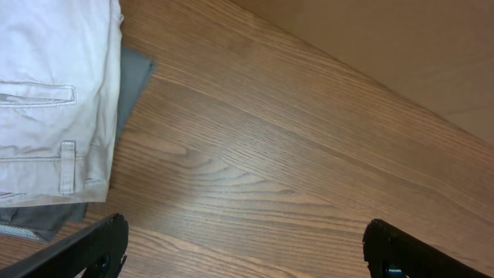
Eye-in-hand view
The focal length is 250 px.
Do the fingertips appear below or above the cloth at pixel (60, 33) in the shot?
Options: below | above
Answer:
below
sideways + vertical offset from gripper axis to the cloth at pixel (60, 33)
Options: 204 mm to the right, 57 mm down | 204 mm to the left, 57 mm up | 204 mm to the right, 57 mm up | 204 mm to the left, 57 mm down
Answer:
204 mm to the left, 57 mm up
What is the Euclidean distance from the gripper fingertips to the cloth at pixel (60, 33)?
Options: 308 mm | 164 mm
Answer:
308 mm
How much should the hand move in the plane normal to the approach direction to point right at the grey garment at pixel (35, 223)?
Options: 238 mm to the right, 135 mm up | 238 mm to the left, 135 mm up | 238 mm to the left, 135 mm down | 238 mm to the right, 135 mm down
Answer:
238 mm to the left, 135 mm down
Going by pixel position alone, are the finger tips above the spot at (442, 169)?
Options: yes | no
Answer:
no
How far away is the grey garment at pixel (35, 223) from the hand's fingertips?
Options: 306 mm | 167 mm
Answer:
306 mm
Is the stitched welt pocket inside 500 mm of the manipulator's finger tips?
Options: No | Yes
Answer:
Yes
